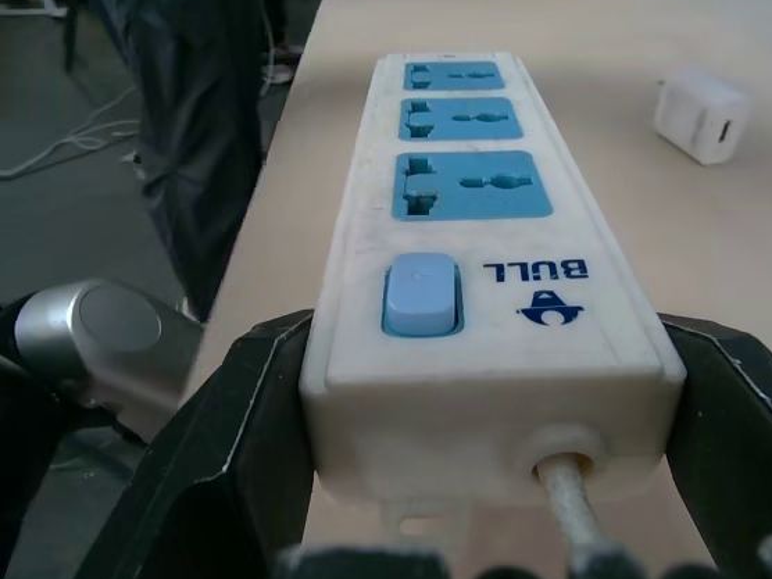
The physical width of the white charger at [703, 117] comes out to 5 centimeters.
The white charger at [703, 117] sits 28 centimeters from the camera.
